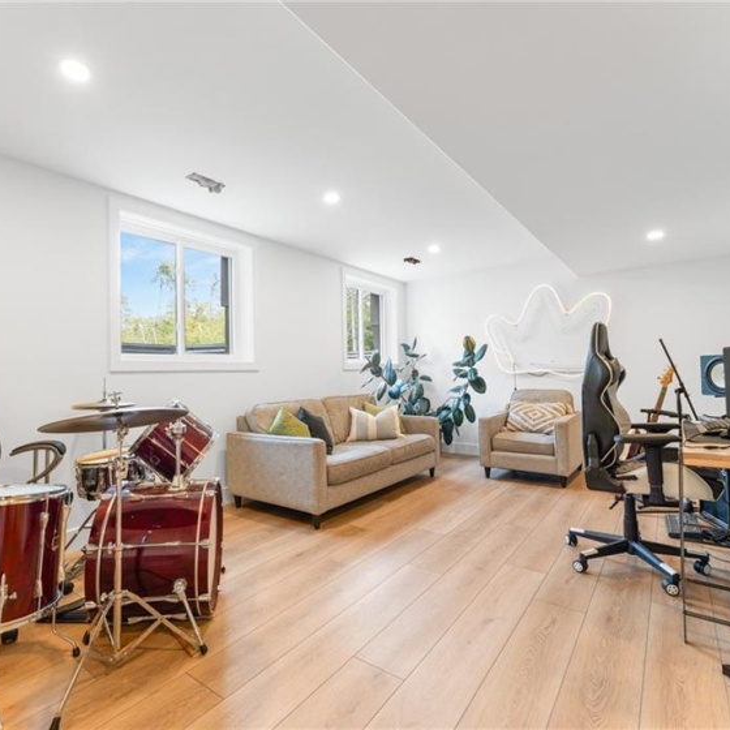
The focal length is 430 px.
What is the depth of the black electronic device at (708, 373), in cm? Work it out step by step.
Edges: (712, 354), (715, 397)
Real size ≈ 25.1 cm
Apparent size = sqrt((715 - 712)^2 + (397 - 354)^2) = 43 px
Depth = focal length * real size / apparent size = 430 * 25.1 / 43 = 251.0 cm
